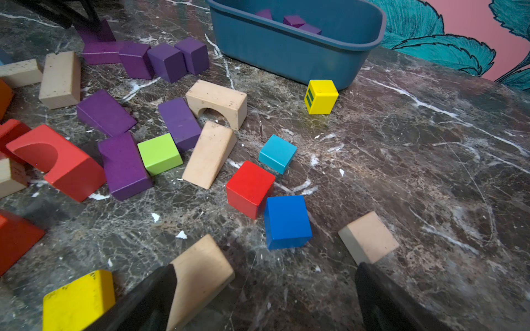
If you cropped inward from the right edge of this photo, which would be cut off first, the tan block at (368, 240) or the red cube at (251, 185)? the tan block
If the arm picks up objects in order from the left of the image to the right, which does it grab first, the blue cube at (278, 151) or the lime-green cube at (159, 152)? the lime-green cube
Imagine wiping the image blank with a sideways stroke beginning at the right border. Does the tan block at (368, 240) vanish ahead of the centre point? yes
